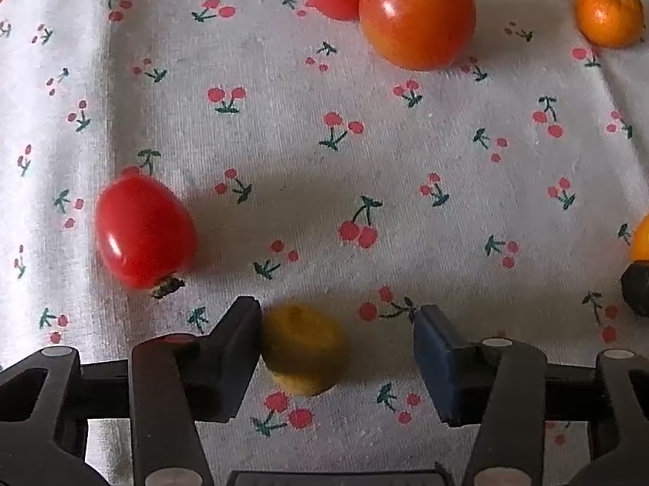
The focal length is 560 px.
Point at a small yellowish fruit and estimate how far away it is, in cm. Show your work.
Position in the image: (304, 350)
Edge pixels: (305, 304), (305, 397)
Size in the image = 397 - 304 = 93 px
Real size ~ 2.5 cm
Distance = focal length * real size / size in the image = 560 * 2.5 / 93 = 15.1 cm
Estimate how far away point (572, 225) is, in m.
0.184
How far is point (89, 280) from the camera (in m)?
0.162
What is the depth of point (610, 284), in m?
0.175
